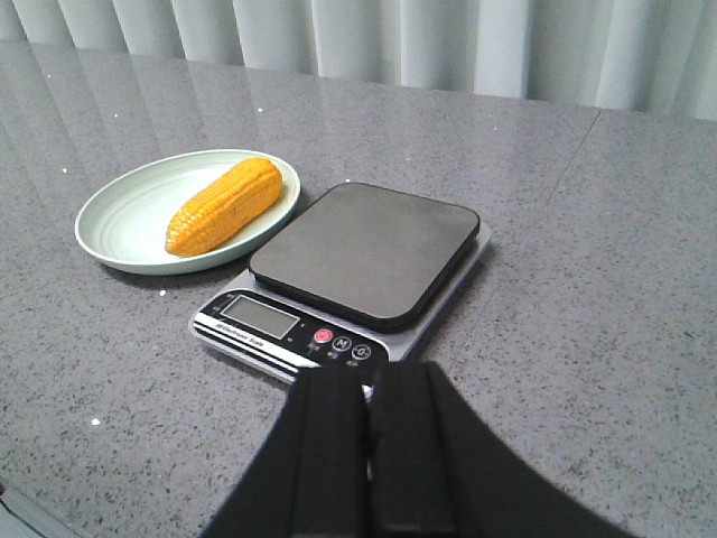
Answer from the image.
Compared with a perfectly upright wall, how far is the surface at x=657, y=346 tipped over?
Approximately 90 degrees.
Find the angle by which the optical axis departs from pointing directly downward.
Approximately 53 degrees.
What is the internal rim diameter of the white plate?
Approximately 8 inches.
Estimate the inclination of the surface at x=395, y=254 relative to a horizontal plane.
Approximately 1 degree.
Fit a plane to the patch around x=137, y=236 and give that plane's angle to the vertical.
Approximately 86 degrees.
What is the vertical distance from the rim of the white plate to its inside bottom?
Approximately 1 inch.
